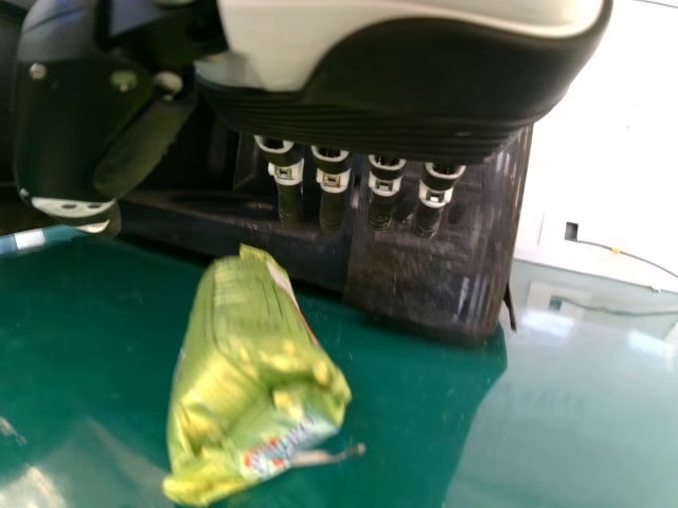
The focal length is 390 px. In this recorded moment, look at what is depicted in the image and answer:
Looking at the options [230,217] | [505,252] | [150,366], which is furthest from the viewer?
[230,217]

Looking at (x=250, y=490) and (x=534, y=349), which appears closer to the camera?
(x=250, y=490)

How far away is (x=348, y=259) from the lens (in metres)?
0.276

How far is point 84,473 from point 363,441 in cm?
10.2

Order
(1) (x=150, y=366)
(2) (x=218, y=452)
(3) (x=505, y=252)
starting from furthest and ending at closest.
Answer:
(3) (x=505, y=252)
(1) (x=150, y=366)
(2) (x=218, y=452)

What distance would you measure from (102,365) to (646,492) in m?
0.244

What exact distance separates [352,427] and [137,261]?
285 millimetres

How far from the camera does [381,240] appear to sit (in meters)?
0.251

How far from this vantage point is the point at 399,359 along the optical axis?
222 millimetres

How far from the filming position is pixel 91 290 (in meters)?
0.248

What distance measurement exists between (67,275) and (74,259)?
47 millimetres

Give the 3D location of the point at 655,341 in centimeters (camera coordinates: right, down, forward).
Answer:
(25.5, 8.3, 29.3)

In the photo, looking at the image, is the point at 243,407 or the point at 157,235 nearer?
the point at 243,407

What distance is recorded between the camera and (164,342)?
0.650 ft

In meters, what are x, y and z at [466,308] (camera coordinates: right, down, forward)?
(0.061, 0.037, 0.240)

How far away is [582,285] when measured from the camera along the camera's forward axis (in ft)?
1.704

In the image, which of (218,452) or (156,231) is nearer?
(218,452)

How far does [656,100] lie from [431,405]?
2.250ft

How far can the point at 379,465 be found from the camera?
130 mm

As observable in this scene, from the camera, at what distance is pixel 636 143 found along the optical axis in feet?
1.901

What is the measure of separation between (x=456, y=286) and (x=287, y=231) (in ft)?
0.443

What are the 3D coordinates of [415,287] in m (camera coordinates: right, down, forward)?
(0.030, 0.025, 0.247)

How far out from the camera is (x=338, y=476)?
0.397 feet
